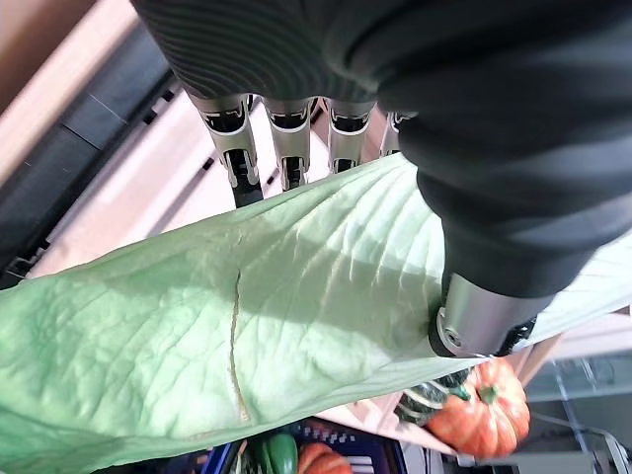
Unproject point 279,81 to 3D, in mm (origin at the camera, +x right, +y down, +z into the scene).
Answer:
(-10, -43, 77)

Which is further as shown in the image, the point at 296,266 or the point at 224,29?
the point at 296,266

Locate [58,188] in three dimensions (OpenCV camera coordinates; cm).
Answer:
(-18.6, -4.9, 22.2)

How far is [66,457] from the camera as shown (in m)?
0.087

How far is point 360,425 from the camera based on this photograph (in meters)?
0.439

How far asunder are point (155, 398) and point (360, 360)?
2.49 inches

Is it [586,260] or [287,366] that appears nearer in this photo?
[586,260]

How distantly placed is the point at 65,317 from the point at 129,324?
2.0cm

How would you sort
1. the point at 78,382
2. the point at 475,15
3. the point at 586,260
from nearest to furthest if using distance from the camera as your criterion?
the point at 475,15 < the point at 586,260 < the point at 78,382

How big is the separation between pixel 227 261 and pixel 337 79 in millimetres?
66

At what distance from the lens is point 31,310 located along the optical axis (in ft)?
0.328

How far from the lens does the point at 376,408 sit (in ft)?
1.493

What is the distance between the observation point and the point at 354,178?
121 millimetres

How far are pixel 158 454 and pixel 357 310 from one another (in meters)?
0.072

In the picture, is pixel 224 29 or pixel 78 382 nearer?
pixel 224 29

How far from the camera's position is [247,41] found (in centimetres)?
6.4

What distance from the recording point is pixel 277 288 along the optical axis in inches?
4.16

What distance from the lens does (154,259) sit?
4.16 inches

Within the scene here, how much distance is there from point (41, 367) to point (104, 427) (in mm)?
27

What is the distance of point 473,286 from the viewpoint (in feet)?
0.223

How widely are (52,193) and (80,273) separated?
0.166m

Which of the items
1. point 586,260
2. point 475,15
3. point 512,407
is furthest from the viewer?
point 512,407

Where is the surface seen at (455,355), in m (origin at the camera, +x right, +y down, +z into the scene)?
(0.040, 0.029, 0.091)
